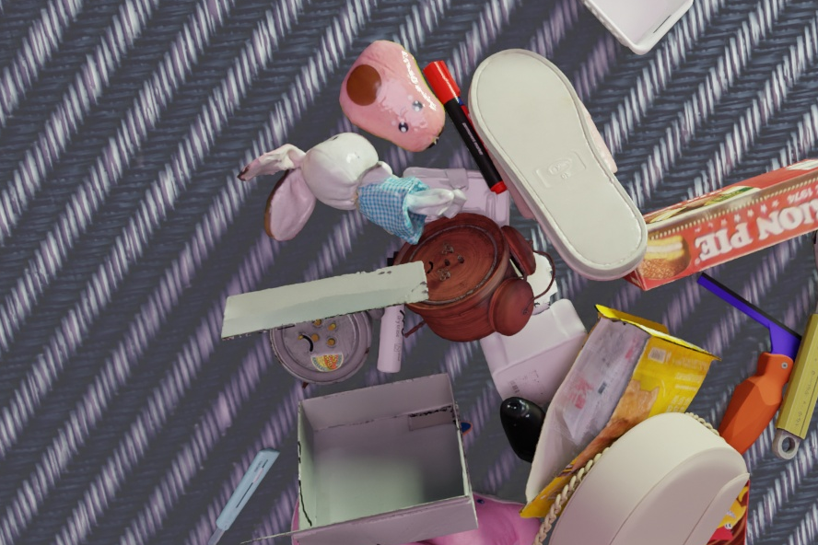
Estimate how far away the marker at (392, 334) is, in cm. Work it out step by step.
Opposite edges: (394, 305), (389, 373)
Real size parallel to the image plane: about 7.1 cm
Size in the image = sqrt((394 - 389)^2 + (373 - 305)^2) = 68 px
Focal length: about 850 px
Depth = focal length * real size / size in the image = 850 * 7.1 / 68 = 88.8 cm
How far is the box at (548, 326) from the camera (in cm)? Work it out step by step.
Opposite edges: (538, 252), (545, 407)
Real size parallel to the image plane: about 16.2 cm
Size in the image = sqrt((545 - 538)^2 + (407 - 252)^2) = 155 px
Depth = focal length * real size / size in the image = 850 * 16.2 / 155 = 88.8 cm
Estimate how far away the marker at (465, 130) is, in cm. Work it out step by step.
Opposite edges: (430, 62), (503, 192)
Real size parallel to the image plane: about 14.9 cm
Size in the image = sqrt((503 - 430)^2 + (192 - 62)^2) = 149 px
Depth = focal length * real size / size in the image = 850 * 14.9 / 149 = 85.0 cm
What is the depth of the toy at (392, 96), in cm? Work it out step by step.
Opposite edges: (346, 75), (444, 124)
Real size parallel to the image plane: about 10.9 cm
Size in the image = sqrt((444 - 346)^2 + (124 - 75)^2) = 110 px
Depth = focal length * real size / size in the image = 850 * 10.9 / 110 = 84.2 cm
